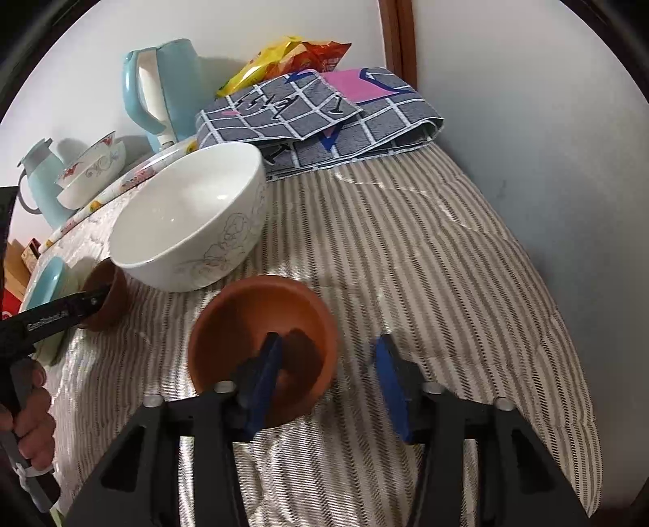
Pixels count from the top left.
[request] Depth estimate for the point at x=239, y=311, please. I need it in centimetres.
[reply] Approx. 12.3 centimetres.
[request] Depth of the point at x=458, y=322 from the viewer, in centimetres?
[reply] Approx. 12.5 centimetres.
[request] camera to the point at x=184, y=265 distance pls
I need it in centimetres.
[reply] Approx. 11.2 centimetres.
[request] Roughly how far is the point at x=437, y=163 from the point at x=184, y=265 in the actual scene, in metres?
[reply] Approx. 0.232 metres.
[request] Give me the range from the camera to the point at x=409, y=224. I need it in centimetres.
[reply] Approx. 17.0 centimetres.
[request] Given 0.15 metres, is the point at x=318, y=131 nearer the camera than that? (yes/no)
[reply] No.
